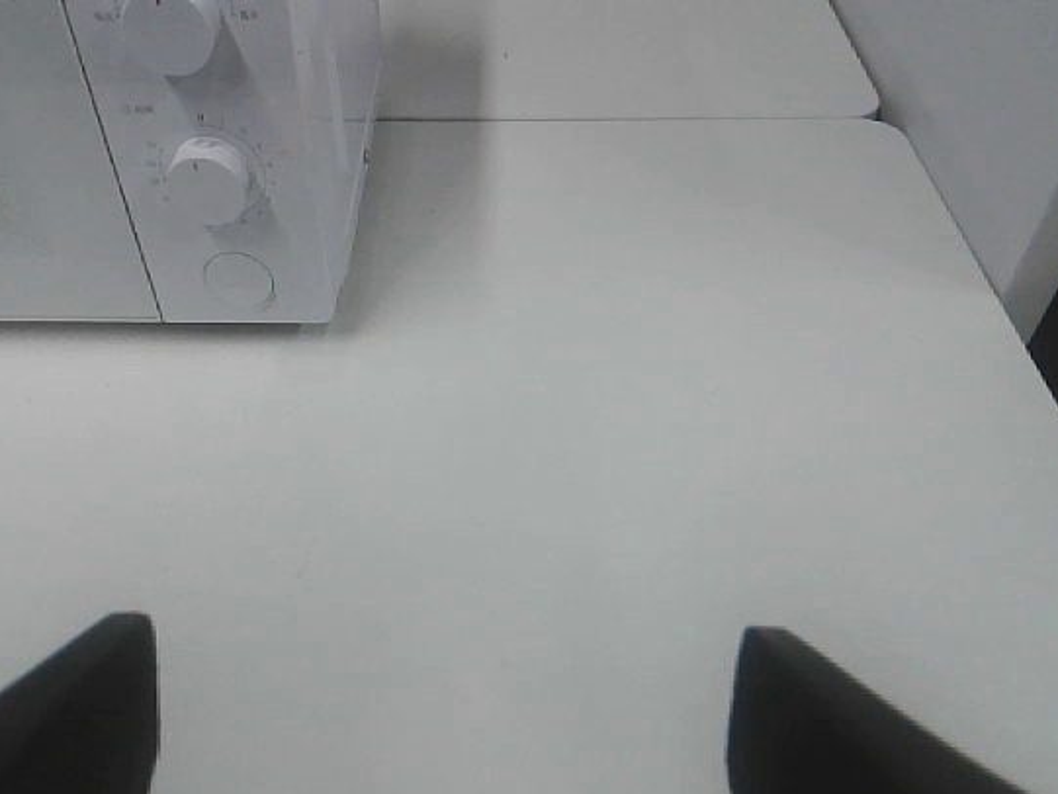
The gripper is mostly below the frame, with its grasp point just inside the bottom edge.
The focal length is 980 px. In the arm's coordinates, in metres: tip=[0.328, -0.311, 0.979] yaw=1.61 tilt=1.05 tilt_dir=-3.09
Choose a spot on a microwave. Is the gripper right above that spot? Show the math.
Microwave: pixel (104, 161)
Spot straight below the gripper: below the picture
Offset right in the picture: about -0.160 m
Offset up in the picture: about 0.342 m
Picture right, in the arm's axes = (cos(yaw), sin(yaw)) = (cos(1.61), sin(1.61)) = (-0.039, 0.999)
Picture up, in the arm's axes = (-sin(yaw), cos(yaw)) = (-0.999, -0.039)
Move = offset right * picture right + offset up * picture up = -0.160 * (-0.039, 0.999) + 0.342 * (-0.999, -0.039) = (-0.335, -0.173) m
Goal = tip + move = (0.328, -0.311) + (-0.335, -0.173) = (-0.007, -0.484) m
Distance to move = sqrt((-0.335)^2 + (-0.173)^2) = 0.377 m
Lined up (within 0.02 m)? 0.377 >= 0.02, so no
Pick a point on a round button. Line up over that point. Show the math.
Round button: pixel (169, 34)
Spot straight below the gripper: below the picture
Offset right in the picture: about -0.113 m
Offset up in the picture: about 0.330 m
Picture right, in the arm's axes = (cos(yaw), sin(yaw)) = (cos(1.61), sin(1.61)) = (-0.039, 0.999)
Picture up, in the arm's axes = (-sin(yaw), cos(yaw)) = (-0.999, -0.039)
Move = offset right * picture right + offset up * picture up = -0.113 * (-0.039, 0.999) + 0.330 * (-0.999, -0.039) = (-0.325, -0.126) m
Goal = tip + move = (0.328, -0.311) + (-0.325, -0.126) = (0.003, -0.437) m
Distance to move = sqrt((-0.325)^2 + (-0.126)^2) = 0.349 m
Lined up to begin with (within 0.02 m)? 0.349 >= 0.02, so no
